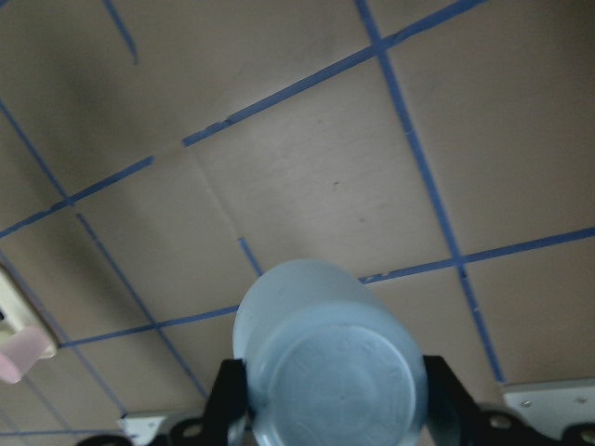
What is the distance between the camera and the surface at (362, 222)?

Roughly 49.1 centimeters.

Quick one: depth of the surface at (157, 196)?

Somewhere near 57.1 centimeters.

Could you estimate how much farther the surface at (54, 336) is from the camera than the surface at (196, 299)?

Around 18.5 centimeters deeper.

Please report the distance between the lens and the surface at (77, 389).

Estimated at 91.4 centimeters.

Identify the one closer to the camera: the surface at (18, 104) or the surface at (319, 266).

The surface at (319, 266) is nearer.

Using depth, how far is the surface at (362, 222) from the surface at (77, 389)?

Around 77.3 centimeters.

